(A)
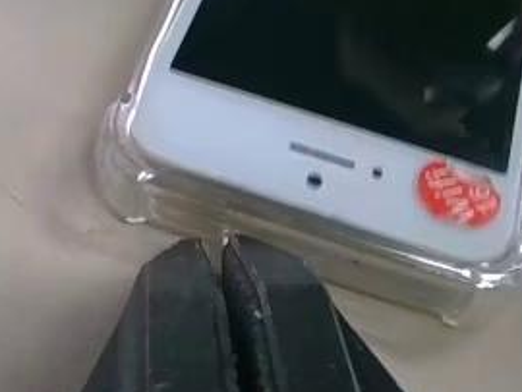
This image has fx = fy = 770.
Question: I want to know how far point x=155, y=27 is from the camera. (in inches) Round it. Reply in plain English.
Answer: Close to 5 inches.

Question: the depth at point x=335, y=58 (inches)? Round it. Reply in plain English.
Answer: It's 5 inches away.

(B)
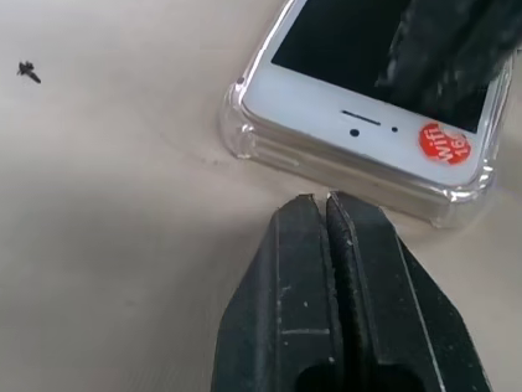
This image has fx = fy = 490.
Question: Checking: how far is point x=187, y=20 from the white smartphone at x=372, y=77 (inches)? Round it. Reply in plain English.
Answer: Best guess: 2 inches.

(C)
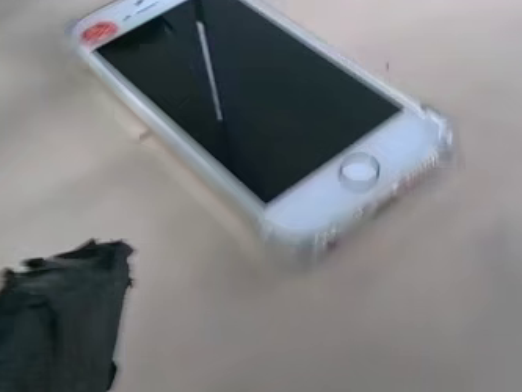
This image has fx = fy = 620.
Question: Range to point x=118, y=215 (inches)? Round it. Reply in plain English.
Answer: The depth is 6 inches.

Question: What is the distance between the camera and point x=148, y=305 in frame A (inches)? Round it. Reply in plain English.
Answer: 3 inches from the camera.

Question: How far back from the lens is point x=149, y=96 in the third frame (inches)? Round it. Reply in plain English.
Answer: That's 7 inches.

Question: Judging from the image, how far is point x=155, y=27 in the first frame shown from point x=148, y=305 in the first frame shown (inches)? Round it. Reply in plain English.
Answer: approx 2 inches

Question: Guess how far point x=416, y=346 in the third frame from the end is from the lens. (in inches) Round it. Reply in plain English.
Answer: About 4 inches.

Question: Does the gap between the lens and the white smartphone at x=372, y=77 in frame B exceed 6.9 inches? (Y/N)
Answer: N

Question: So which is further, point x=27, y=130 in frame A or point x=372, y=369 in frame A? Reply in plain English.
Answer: The more distant is point x=27, y=130 in frame A.

